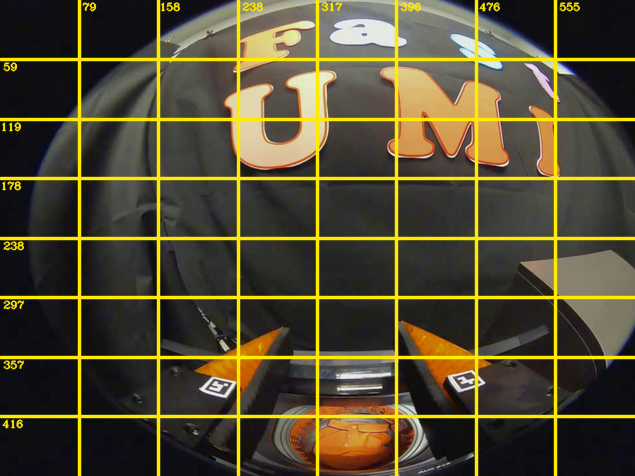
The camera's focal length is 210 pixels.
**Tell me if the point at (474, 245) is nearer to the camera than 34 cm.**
No

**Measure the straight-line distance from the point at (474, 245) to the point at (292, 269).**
57.0 cm

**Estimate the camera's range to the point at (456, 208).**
48.5 cm

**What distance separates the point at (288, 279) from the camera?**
67.7 cm

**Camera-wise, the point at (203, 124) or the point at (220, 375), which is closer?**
The point at (220, 375)

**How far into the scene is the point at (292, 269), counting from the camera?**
65.8 cm

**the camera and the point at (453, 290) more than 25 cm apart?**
Yes

